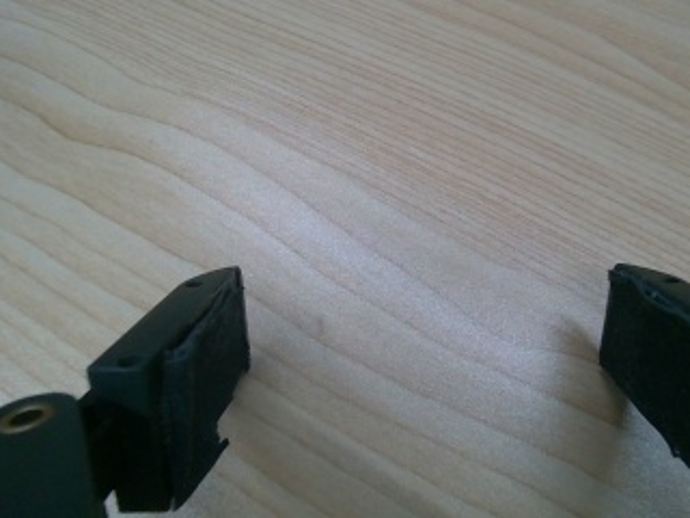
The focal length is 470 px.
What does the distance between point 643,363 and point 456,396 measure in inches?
1.48

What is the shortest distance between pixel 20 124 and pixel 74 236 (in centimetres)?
4.7

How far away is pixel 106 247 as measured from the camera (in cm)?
12.1

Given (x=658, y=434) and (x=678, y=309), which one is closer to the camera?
(x=678, y=309)

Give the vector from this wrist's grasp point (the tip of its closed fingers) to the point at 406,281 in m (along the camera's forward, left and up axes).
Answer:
(0.001, 0.004, 0.001)

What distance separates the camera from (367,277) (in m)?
0.114

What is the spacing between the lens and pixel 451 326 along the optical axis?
0.106 m

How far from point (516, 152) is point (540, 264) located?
36 mm

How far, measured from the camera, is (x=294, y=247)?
0.119m

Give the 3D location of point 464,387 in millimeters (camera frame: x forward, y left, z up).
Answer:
(99, -26, -28)

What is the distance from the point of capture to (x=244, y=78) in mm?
149

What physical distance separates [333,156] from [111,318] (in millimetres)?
69

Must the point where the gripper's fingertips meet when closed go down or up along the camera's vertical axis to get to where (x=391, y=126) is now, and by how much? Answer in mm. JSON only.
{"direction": "up", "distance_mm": 45}

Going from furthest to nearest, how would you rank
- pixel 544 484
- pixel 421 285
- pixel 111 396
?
pixel 421 285, pixel 544 484, pixel 111 396

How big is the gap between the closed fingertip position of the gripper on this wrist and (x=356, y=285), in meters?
0.016

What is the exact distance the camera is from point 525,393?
0.320 feet

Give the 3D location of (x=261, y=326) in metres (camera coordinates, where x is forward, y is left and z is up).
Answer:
(0.109, 0.019, -0.016)

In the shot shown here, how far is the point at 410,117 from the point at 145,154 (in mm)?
76

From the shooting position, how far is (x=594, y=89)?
0.140 meters

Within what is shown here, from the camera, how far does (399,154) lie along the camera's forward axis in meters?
0.131

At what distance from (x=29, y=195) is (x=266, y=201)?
6.3cm

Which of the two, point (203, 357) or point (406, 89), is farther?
point (406, 89)

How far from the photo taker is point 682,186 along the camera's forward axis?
121 mm

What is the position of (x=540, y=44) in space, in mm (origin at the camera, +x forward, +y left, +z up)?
(151, -65, 72)

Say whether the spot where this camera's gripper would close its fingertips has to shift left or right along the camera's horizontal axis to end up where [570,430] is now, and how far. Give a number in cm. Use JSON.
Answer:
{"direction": "right", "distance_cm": 2.8}

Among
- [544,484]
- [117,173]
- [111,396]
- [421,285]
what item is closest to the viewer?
[111,396]

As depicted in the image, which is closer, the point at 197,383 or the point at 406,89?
the point at 197,383
